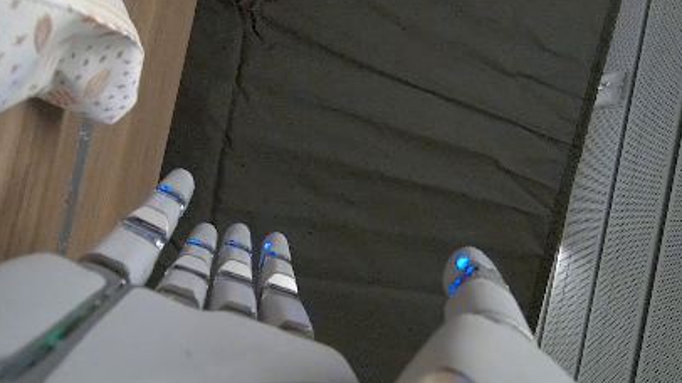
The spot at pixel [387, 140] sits 0.736 m from the camera.
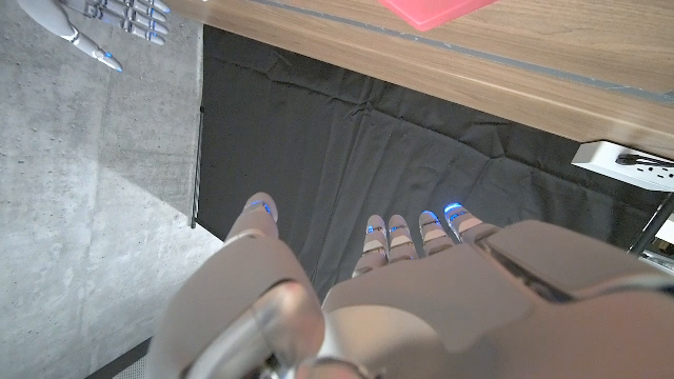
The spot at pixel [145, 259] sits 1.147 m from the camera.
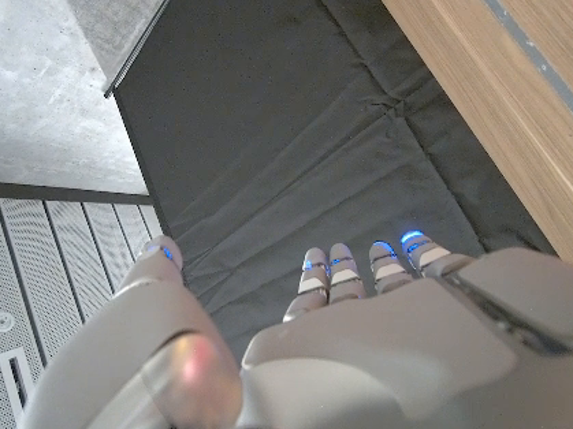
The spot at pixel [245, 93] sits 0.860 m from the camera.
